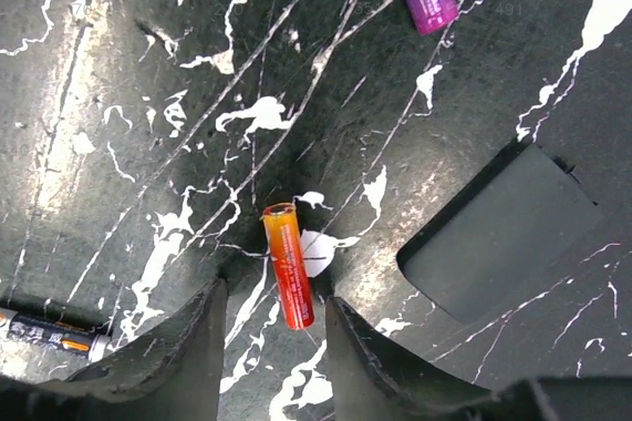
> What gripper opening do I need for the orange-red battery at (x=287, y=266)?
Best guess: 1.0 cm.
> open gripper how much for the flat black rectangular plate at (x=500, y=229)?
5.6 cm, roughly.
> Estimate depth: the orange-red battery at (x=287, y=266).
Close to 13.8 cm.
